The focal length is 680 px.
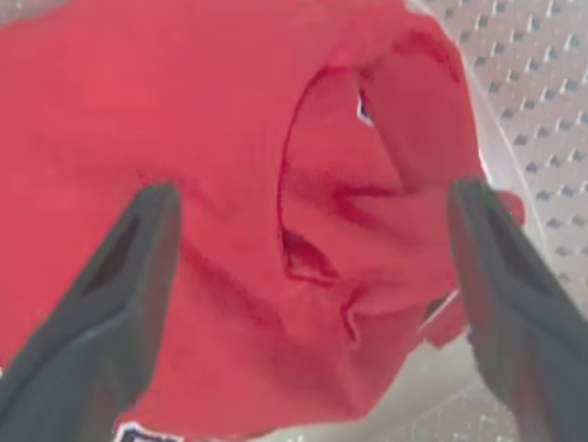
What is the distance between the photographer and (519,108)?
0.291m

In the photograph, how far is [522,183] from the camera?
11.85 inches

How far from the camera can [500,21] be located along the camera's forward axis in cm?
27.5

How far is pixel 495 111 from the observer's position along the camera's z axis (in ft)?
0.987
